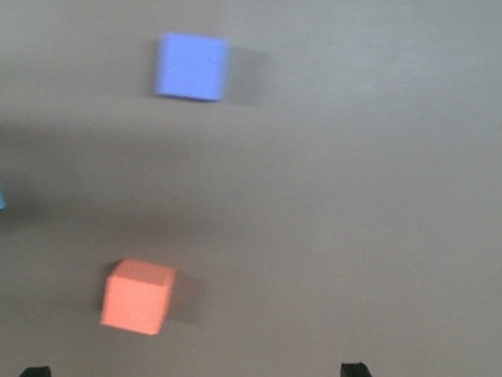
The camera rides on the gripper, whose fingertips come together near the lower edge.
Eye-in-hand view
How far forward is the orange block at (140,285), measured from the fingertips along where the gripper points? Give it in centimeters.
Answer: 37.1 cm
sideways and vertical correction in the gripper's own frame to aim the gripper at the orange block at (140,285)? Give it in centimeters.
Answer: Left: 8.4 cm, down: 8.3 cm
